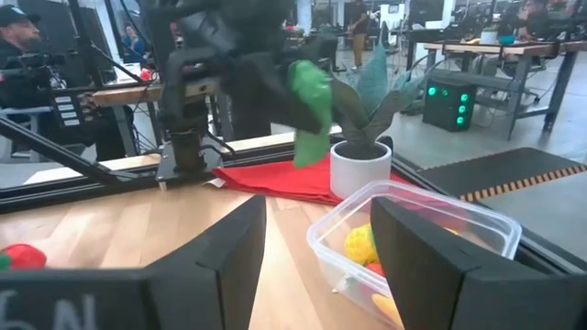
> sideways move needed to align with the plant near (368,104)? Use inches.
right 4
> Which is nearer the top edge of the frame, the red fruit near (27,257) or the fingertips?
the fingertips
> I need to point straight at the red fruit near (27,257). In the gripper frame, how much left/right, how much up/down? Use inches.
left 13, then down 7
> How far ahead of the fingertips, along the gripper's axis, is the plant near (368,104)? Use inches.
13
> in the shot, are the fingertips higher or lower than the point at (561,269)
higher
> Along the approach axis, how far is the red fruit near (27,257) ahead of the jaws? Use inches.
8
